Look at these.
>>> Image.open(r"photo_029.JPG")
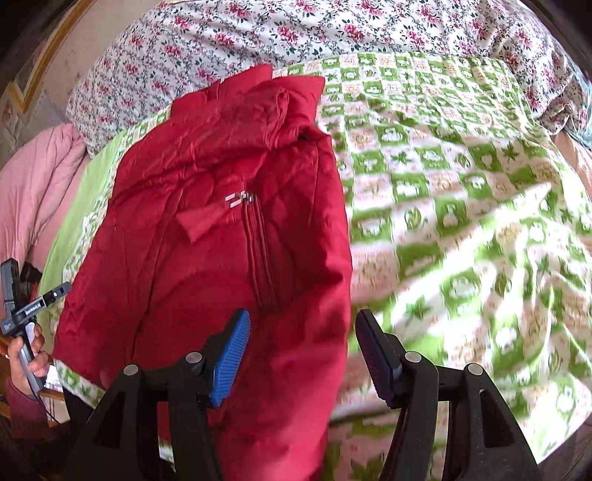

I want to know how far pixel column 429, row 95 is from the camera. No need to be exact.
~29cm

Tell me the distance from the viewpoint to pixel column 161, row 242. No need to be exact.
~25cm

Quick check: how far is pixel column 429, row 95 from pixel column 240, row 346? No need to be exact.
~47cm

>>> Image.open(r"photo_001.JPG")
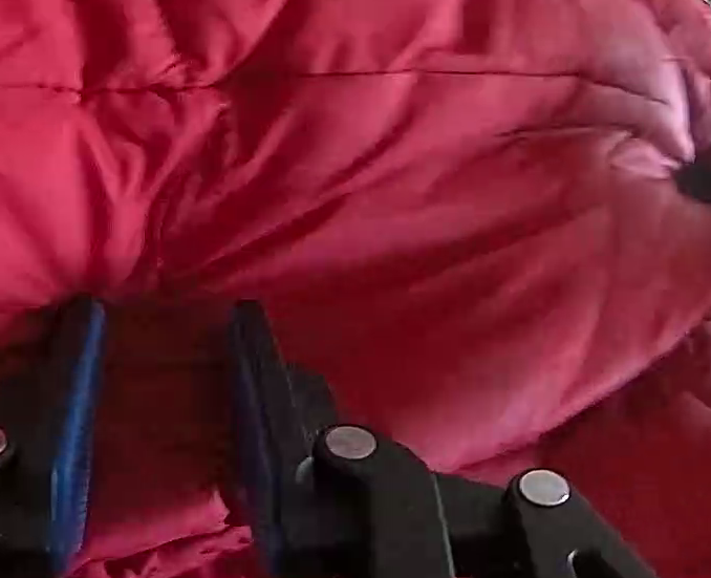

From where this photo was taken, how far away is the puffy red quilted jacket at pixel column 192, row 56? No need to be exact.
~12cm

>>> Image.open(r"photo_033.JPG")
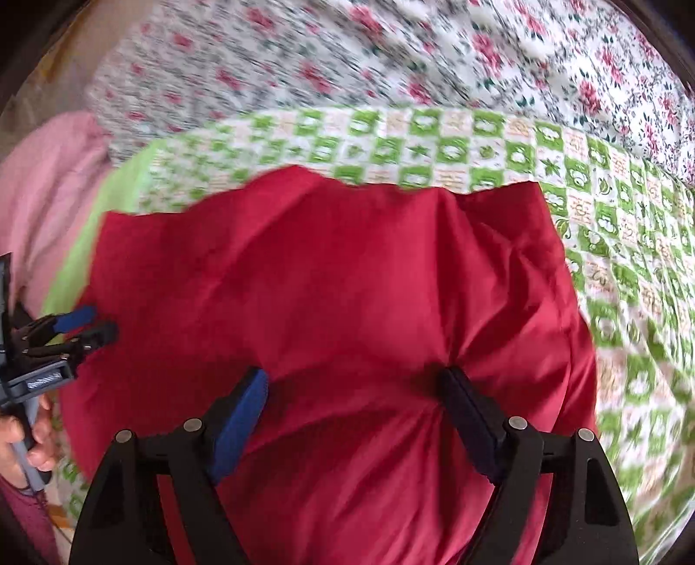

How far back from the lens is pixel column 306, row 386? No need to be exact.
~10cm

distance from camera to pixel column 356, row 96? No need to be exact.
~29cm

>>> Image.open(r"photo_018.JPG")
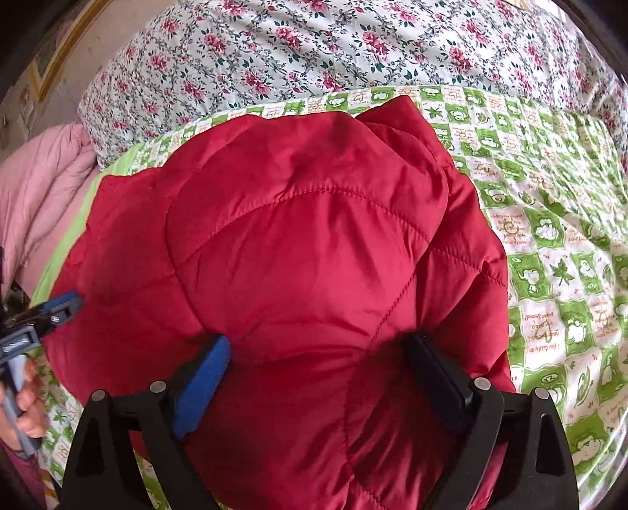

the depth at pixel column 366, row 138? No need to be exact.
~13cm

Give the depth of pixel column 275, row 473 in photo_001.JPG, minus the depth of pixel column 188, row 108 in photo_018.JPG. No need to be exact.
-30cm

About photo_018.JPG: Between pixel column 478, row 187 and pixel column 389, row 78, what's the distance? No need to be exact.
~28cm

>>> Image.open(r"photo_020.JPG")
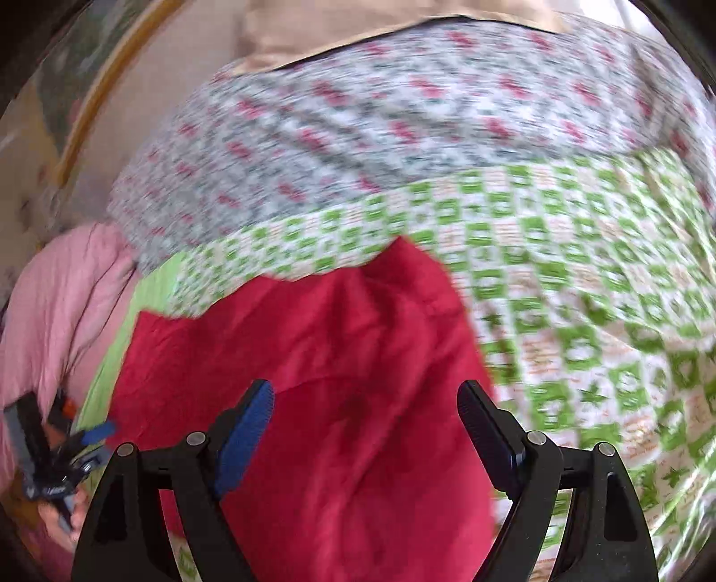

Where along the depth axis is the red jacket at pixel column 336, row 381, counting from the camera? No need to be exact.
~18cm

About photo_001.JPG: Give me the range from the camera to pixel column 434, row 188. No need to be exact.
~15cm

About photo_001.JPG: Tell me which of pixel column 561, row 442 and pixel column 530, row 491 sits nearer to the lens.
pixel column 530, row 491

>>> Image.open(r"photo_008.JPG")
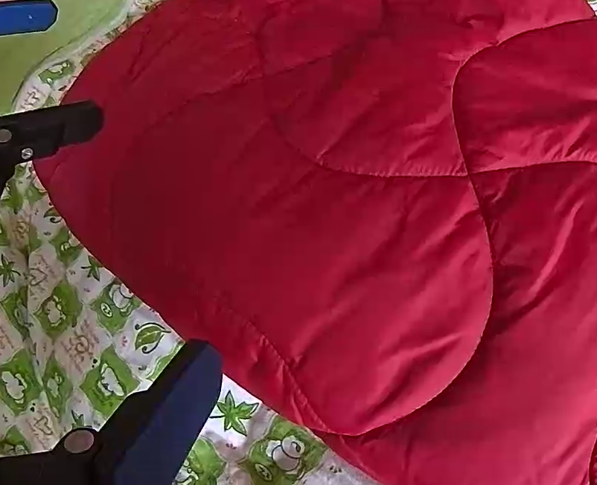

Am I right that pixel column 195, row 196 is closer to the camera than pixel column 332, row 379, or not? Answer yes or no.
no

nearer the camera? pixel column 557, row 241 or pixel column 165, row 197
pixel column 557, row 241

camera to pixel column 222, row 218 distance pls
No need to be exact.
~20cm

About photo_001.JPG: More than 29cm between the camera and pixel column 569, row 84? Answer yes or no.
no

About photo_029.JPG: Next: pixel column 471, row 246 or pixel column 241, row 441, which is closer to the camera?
pixel column 241, row 441

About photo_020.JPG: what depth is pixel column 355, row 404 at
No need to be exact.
~17cm

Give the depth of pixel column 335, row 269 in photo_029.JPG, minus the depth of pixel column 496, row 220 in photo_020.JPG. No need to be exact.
-19cm

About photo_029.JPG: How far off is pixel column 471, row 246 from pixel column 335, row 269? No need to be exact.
~11cm

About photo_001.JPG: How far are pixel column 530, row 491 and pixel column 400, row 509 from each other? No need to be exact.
~2cm

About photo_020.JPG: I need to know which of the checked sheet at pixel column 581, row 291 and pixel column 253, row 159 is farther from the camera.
pixel column 253, row 159

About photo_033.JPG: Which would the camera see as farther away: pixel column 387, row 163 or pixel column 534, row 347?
pixel column 387, row 163

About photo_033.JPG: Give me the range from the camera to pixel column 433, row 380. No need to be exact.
~10cm

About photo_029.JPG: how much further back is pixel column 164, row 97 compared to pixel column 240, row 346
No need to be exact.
~35cm

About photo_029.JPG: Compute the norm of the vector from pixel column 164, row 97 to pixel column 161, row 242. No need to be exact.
~52cm

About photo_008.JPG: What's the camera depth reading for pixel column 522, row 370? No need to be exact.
~15cm

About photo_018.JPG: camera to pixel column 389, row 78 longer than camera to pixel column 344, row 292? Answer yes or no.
yes

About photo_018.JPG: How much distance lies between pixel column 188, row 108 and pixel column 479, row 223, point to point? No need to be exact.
~57cm

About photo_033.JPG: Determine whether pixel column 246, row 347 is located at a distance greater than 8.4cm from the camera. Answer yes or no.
yes

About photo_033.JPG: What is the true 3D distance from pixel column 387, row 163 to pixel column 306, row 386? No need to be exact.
~27cm

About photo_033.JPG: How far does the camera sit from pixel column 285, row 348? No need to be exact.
~11cm

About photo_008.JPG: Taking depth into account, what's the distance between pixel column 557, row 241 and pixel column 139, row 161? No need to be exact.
~21cm

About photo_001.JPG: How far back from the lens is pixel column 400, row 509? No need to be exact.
~8cm

